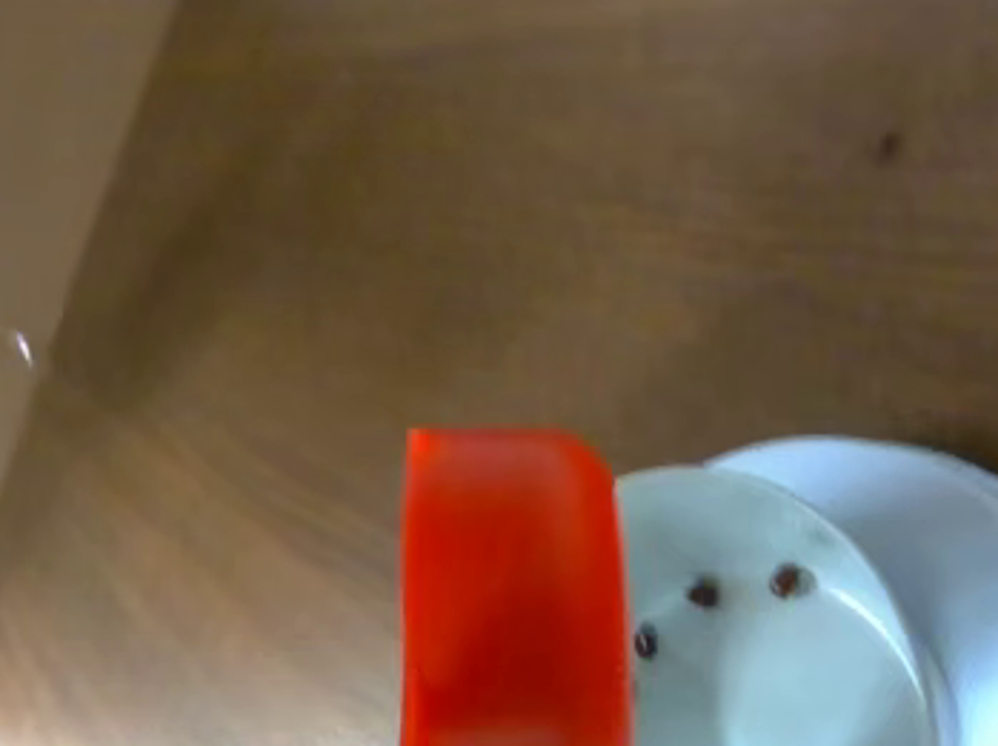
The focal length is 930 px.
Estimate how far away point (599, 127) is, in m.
0.389
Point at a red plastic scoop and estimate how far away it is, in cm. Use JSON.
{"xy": [516, 570], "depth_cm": 11.4}
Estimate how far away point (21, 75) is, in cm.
80.8
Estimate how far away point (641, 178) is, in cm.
36.3
